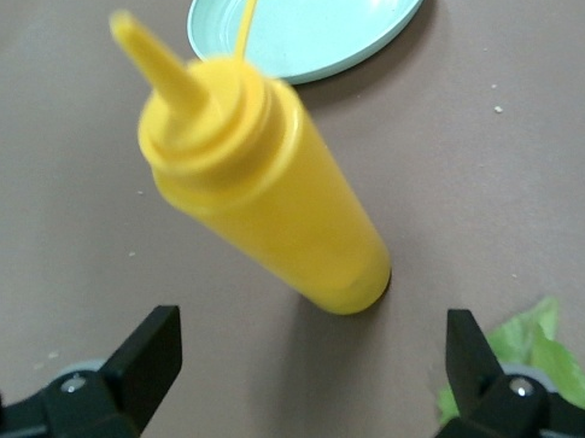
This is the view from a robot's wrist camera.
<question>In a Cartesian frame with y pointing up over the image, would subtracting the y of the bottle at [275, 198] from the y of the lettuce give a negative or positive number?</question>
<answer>negative</answer>
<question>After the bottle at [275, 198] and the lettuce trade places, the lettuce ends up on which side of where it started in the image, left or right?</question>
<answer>left</answer>
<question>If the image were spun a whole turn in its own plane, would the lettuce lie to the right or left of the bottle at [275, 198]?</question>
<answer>right</answer>
